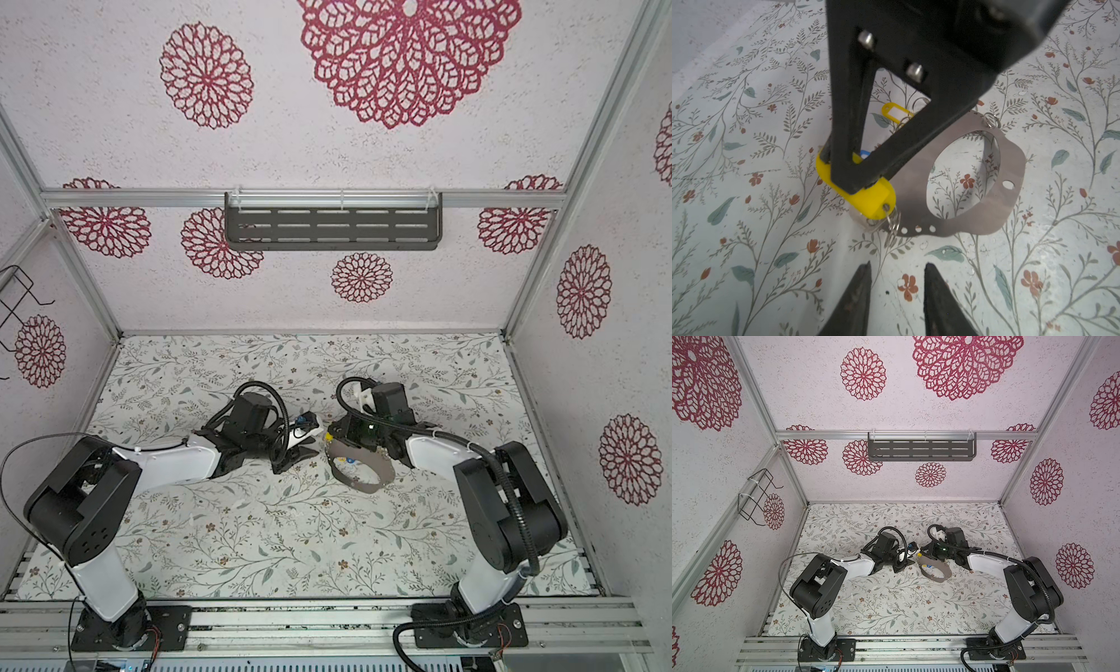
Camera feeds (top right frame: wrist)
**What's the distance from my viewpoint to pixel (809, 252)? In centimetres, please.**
about 17.7 cm

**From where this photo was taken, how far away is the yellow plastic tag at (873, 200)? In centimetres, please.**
about 9.8 cm

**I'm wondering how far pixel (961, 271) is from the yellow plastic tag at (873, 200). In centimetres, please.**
about 10.8 cm

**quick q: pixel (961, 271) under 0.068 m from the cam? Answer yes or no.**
no

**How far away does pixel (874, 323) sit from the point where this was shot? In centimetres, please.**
about 6.0 cm

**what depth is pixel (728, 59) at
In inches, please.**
about 13.6 in

